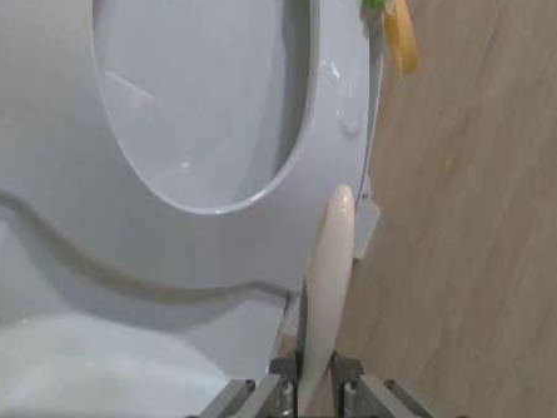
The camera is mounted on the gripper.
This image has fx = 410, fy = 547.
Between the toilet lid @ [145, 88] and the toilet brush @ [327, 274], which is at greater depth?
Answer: The toilet lid, by depth.
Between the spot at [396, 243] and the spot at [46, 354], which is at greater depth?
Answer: The spot at [396, 243], by depth.
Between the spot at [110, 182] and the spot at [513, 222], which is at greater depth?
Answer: The spot at [513, 222], by depth.
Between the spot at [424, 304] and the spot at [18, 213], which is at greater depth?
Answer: The spot at [424, 304], by depth.
